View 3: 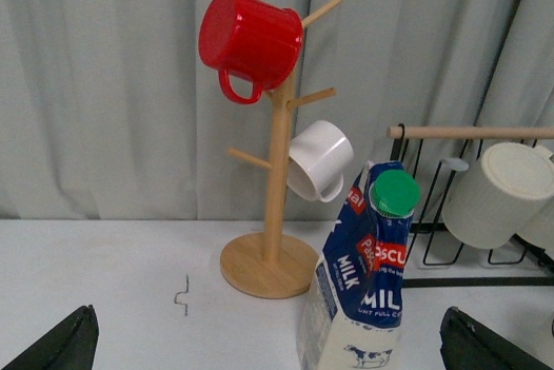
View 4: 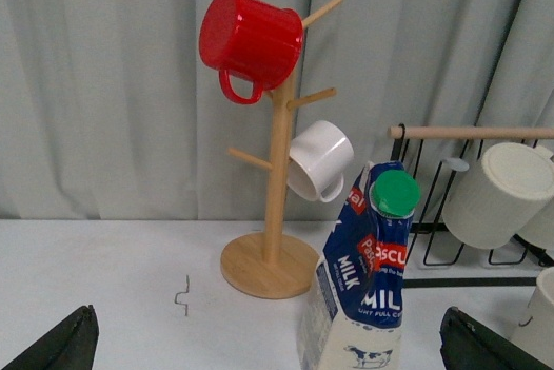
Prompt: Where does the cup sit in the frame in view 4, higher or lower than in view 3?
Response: lower

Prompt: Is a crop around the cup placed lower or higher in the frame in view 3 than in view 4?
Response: higher

